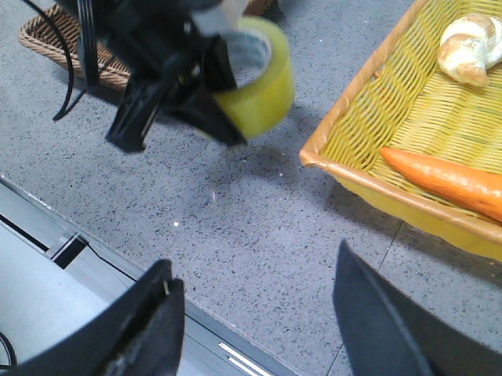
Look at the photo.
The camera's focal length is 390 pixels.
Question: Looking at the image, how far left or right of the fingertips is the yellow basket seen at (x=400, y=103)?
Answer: Approximately 5.9 inches to the right.

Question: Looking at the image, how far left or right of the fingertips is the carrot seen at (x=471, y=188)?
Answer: Approximately 6.6 inches to the right.

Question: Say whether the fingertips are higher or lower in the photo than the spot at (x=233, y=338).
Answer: In the photo, the fingertips appear higher than the spot at (x=233, y=338).

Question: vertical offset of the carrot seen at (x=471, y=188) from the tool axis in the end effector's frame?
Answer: In the gripper's own frame, the vertical correction needed to align with the carrot seen at (x=471, y=188) is 1.6 inches down.

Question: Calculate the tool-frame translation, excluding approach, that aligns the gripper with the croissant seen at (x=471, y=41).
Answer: It's 8.7 inches to the right and 2.5 inches up in the gripper's frame.

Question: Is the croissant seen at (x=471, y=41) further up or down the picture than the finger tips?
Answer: In the picture, the croissant seen at (x=471, y=41) appears further up.

